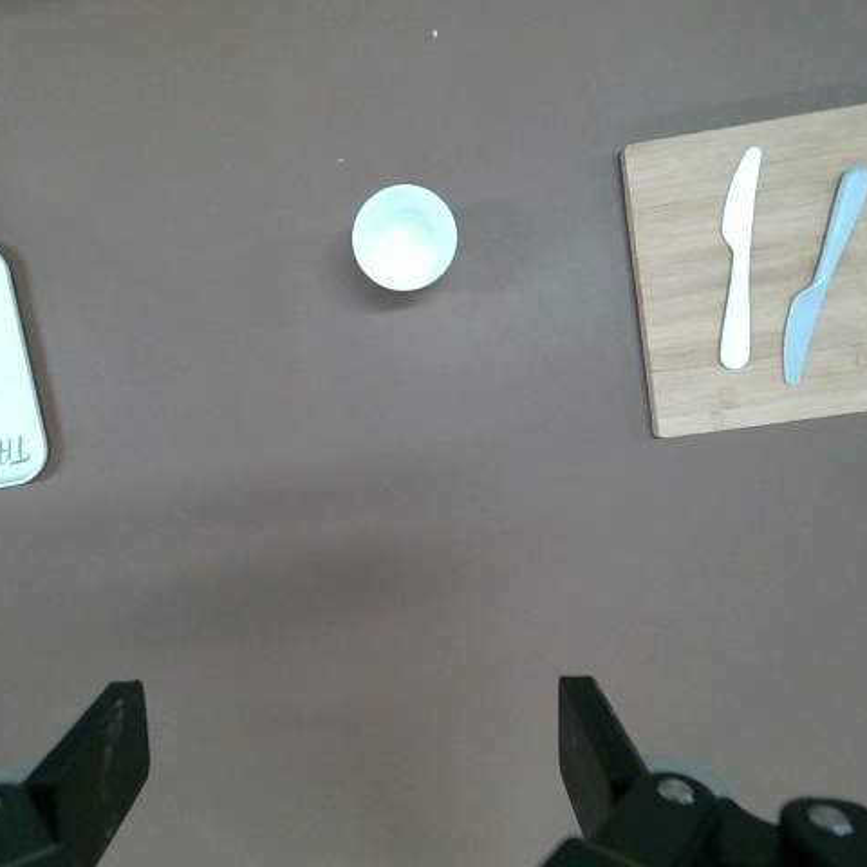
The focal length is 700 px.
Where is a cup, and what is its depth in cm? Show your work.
Location: (403, 239)
Edges: (404, 185), (404, 289)
Apparent size = 289 - 185 = 104 px
Physical size ≈ 7.6 cm
Distance = focal length * physical size / apparent size = 700 * 7.6 / 104 = 51.2 cm
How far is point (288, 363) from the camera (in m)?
0.608
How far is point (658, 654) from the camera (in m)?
0.603
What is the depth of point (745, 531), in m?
0.587
